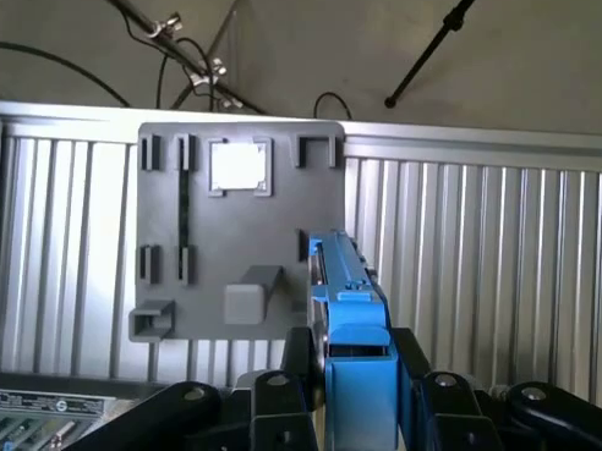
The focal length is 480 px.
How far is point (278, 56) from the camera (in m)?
1.348
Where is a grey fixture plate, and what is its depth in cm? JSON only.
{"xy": [244, 232], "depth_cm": 47.9}
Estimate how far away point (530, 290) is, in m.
0.478
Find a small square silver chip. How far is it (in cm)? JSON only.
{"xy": [240, 166], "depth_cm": 46.8}
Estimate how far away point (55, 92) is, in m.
1.348
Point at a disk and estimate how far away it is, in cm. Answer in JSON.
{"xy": [353, 318], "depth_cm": 12.1}
